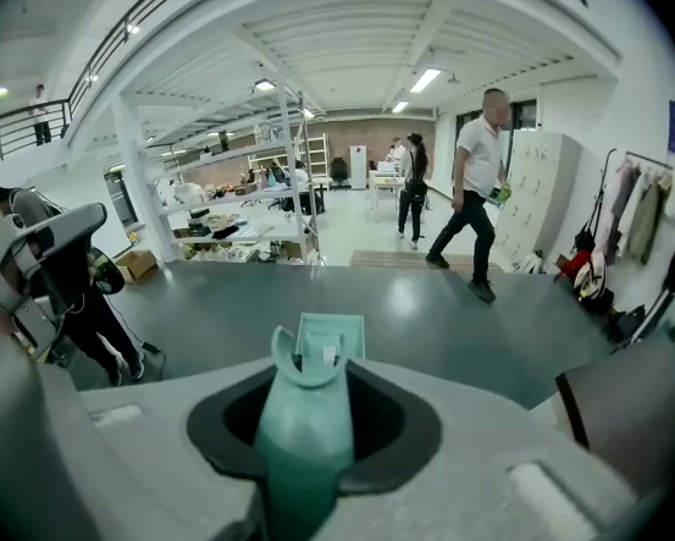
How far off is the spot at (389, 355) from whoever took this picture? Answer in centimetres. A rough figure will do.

The spot at (389, 355) has a depth from the camera of 103 centimetres.

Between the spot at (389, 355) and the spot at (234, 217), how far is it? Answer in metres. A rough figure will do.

In the real scene, the spot at (234, 217) and the spot at (389, 355) are separated by 2.36 metres, point to point.

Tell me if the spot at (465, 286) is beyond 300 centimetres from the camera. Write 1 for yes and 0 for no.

0

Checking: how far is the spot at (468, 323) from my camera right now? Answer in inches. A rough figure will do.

From the viewpoint of this photo, the spot at (468, 323) is 46 inches away.

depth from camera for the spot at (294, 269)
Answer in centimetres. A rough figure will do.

In this image, the depth of the spot at (294, 269) is roughly 180 centimetres.

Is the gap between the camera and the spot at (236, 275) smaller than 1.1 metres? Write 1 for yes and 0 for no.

0

